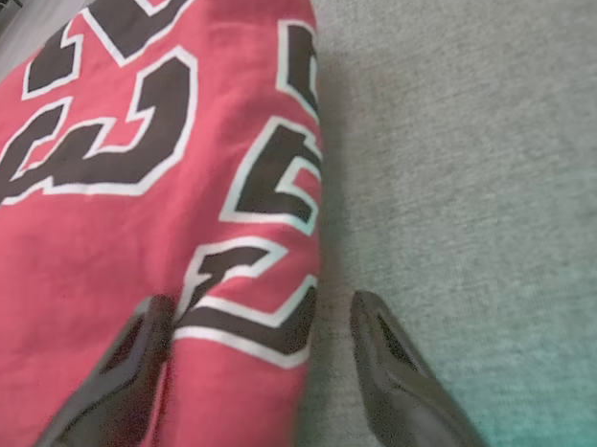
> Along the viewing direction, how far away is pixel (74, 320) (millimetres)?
101 mm
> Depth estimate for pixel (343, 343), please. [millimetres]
98 mm
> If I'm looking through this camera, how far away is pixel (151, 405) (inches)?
3.3 in
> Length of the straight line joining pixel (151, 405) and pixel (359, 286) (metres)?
0.049 m
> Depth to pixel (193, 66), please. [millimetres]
111 mm
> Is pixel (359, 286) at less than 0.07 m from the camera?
Nope
